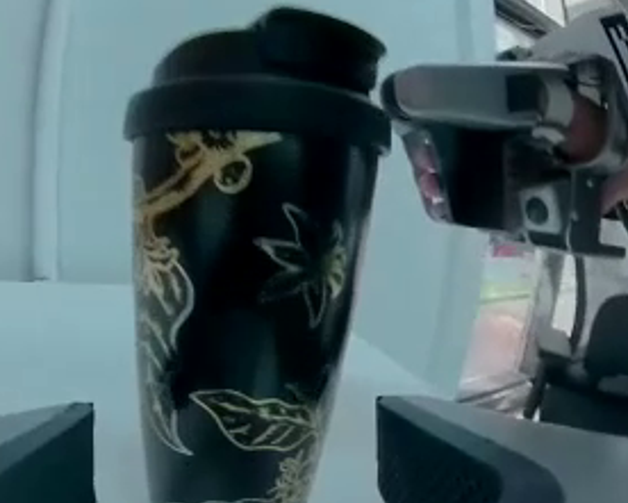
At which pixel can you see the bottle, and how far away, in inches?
(249, 347), 3.4 inches
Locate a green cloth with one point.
This photo doesn't show any green cloth.
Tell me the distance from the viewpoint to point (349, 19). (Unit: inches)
It's about 25.0 inches away.
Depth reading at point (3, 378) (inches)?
That's 8.3 inches.
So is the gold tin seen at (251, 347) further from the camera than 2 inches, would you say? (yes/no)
I can't tell, because I don't see any gold tin.
